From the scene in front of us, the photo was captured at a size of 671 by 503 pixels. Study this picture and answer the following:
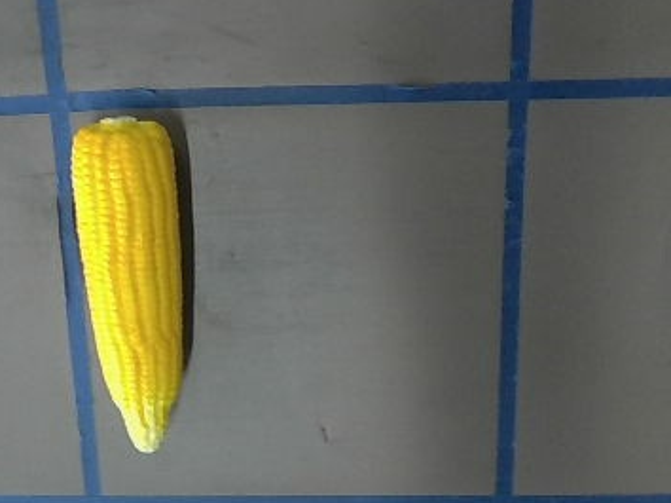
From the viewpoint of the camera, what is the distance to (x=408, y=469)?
51.3 centimetres

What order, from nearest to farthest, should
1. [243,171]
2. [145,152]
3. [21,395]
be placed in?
[145,152], [243,171], [21,395]

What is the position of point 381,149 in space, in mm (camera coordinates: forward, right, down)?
(460, 24, -54)

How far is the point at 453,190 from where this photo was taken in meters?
0.468

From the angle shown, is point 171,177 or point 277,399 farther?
point 277,399

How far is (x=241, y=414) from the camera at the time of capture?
0.502m

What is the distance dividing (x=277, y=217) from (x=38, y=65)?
148mm

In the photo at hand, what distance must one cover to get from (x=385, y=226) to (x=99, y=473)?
222 mm

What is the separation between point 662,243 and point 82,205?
30.3cm

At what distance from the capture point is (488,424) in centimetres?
50.6

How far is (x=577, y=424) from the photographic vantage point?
50.7 cm

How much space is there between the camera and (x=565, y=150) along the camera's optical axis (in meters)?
0.463

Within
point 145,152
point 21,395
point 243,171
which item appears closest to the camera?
point 145,152

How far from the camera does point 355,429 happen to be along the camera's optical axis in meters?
0.505

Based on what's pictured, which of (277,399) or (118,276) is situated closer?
(118,276)

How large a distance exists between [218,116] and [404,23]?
0.348 ft

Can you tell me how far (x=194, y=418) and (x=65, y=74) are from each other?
20.5 cm

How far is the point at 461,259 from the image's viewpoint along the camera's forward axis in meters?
0.478

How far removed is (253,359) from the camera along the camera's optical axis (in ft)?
1.615

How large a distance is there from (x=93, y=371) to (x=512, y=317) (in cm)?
23.6

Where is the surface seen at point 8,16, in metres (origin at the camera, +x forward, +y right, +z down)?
(0.435, -0.168, -0.121)

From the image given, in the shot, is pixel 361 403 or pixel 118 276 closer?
pixel 118 276

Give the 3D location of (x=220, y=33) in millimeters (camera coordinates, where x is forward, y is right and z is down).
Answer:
(441, -59, -111)
